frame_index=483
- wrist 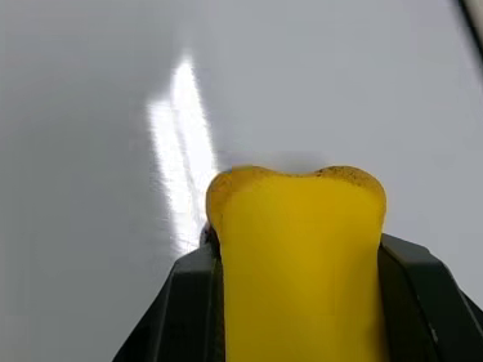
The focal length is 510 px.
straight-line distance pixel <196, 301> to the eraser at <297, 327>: 1.7 centimetres
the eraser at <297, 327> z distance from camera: 8.0 centimetres
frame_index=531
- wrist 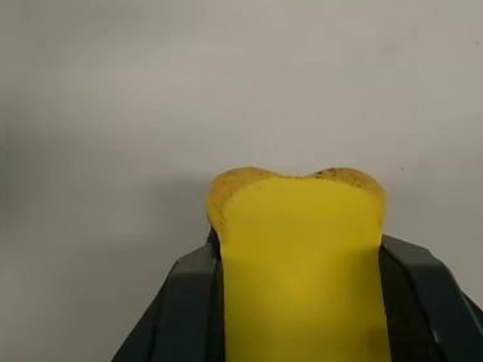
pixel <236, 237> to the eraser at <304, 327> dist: 2.0 centimetres
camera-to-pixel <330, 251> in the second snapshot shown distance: 9.2 centimetres
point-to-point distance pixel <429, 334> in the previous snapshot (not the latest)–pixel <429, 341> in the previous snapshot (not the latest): 0.1 centimetres
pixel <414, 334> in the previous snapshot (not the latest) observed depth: 7.3 centimetres
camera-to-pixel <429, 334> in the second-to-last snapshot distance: 6.8 centimetres
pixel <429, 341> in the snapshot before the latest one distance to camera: 6.8 centimetres
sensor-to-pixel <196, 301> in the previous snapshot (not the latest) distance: 7.7 centimetres
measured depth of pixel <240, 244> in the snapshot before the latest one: 8.8 centimetres
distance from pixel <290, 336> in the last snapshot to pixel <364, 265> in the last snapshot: 2.0 centimetres
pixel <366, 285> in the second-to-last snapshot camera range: 8.7 centimetres
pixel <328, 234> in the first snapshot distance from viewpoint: 8.8 centimetres
